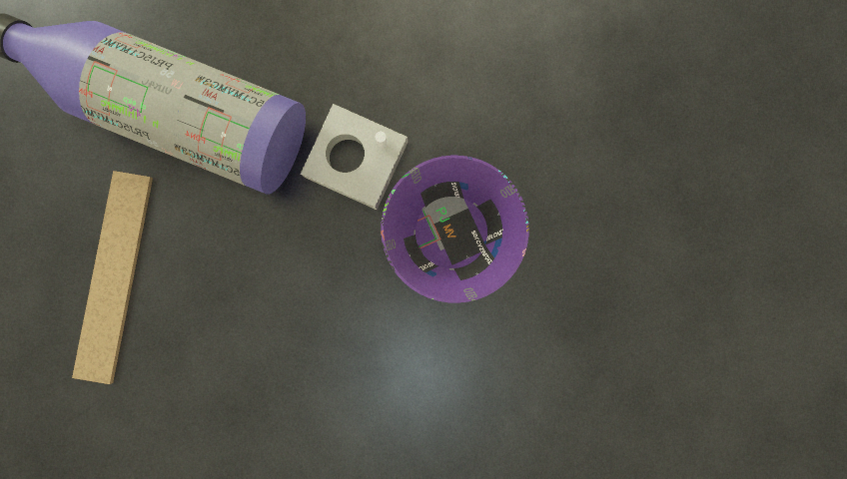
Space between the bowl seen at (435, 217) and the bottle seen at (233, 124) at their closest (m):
0.08
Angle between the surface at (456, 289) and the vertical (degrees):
27
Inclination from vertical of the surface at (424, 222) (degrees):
90
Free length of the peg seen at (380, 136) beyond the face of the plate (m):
0.02
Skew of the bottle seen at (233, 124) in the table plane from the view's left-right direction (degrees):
22
